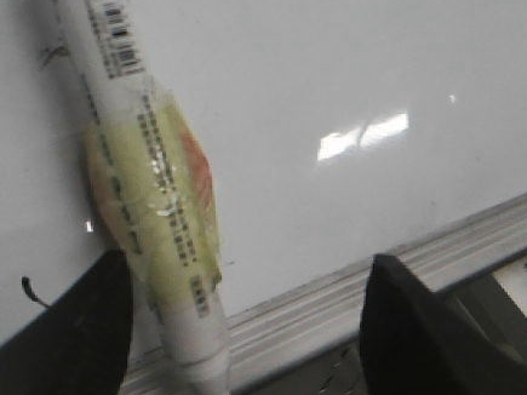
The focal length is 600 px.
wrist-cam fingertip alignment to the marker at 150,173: 2.1 centimetres to the left, 1.7 centimetres up
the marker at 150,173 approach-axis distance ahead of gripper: 2.0 centimetres
